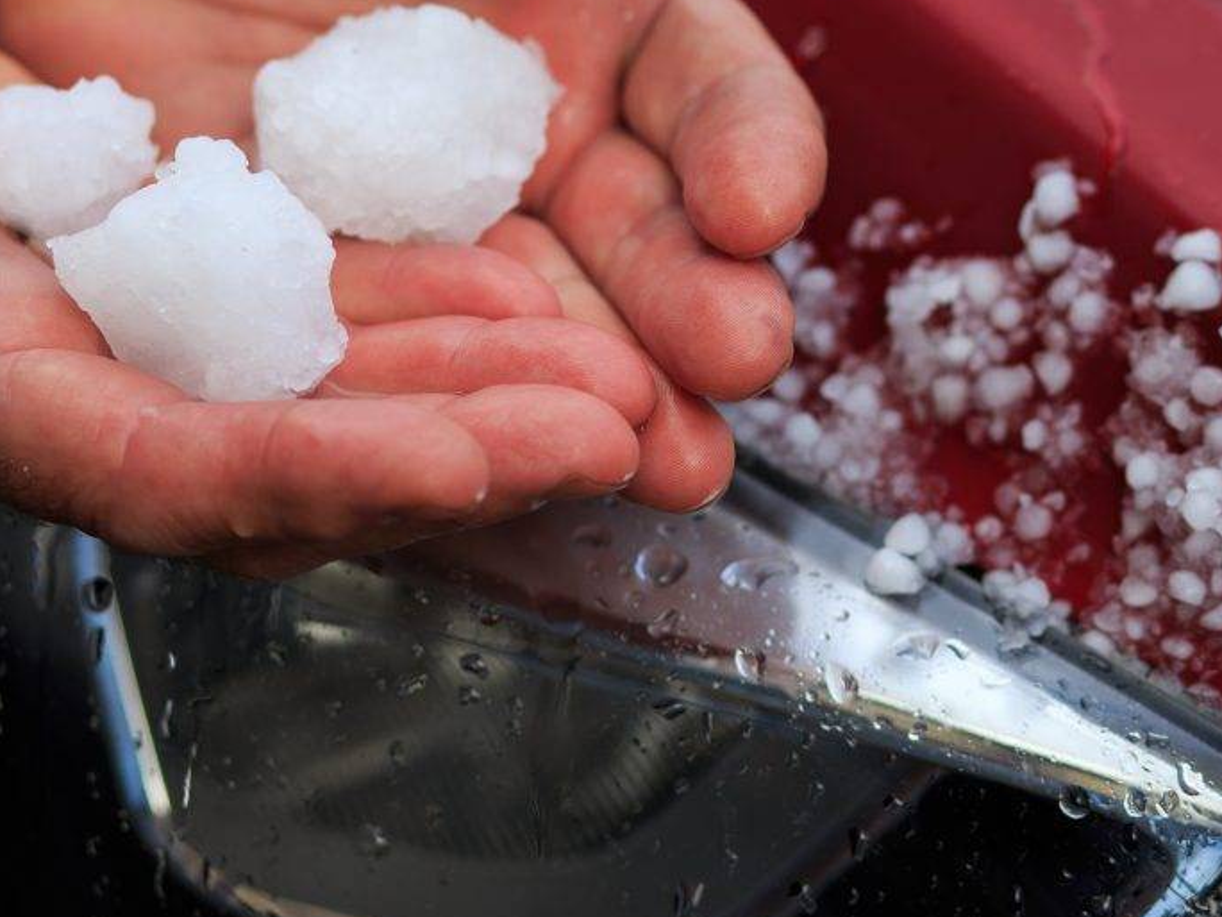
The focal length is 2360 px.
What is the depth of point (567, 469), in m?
0.317
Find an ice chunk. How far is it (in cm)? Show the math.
Pixel: (406, 124)
Edges: (256, 131), (551, 113)
Size in the image = √((551 − 256)² + (131 − 113)²) = 296 px
Physical size ≈ 4.8 cm
Distance from the camera = focal length × physical size ÷ size in the image = 2360 × 4.8 ÷ 296 = 38.3 cm
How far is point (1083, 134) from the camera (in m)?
0.404
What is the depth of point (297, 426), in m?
0.306
